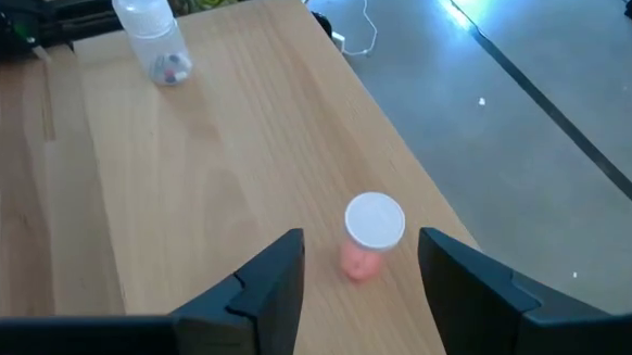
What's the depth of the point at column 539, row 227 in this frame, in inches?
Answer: The point at column 539, row 227 sits about 50.8 inches away.
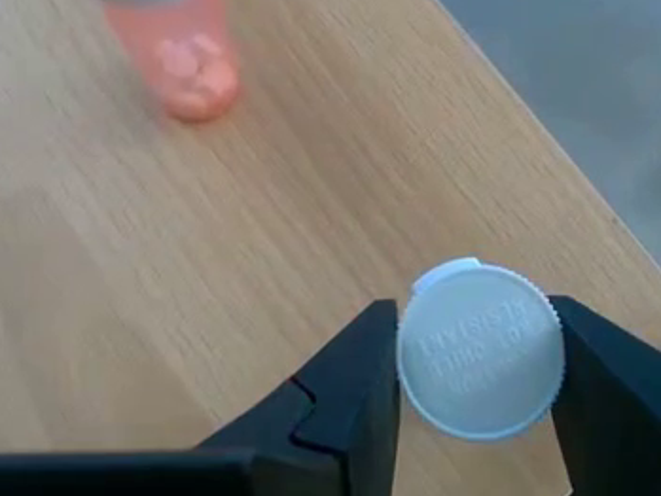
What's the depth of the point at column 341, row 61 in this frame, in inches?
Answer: The point at column 341, row 61 sits about 6.6 inches away.
